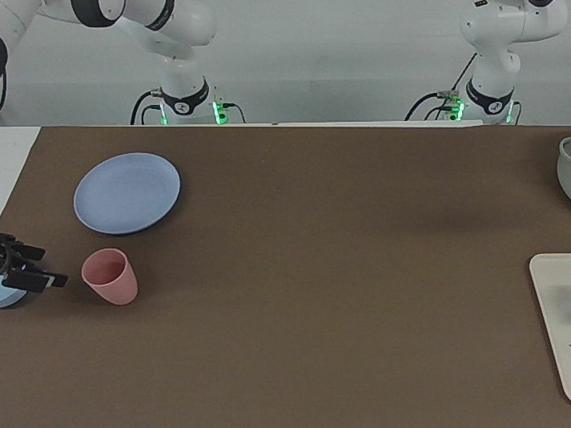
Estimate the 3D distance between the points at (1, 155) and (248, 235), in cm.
64.9
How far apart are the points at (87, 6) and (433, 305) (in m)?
0.796
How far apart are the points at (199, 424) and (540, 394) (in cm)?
59.1
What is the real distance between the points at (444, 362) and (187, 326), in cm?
48.3
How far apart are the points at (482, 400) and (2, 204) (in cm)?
107.7
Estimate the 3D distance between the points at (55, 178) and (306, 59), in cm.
100.0
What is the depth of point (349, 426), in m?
0.829
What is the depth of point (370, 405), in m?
0.853
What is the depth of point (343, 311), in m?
0.952
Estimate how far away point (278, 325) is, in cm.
93.1
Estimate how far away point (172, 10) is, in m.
1.037
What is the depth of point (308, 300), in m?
0.965
